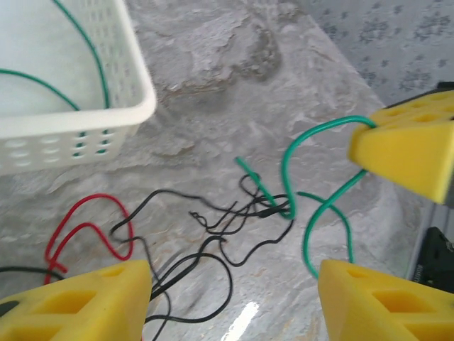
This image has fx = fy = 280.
> How should I move, left or right, to get my gripper in line with the white basket at (x=47, y=141)? Answer in a sentence.
Relative to the end effector, the white basket at (x=47, y=141) falls on the left.
> Is the white basket at (x=47, y=141) still farther away than 10 cm along the line the tool tip is pointing? (Y/N)
N
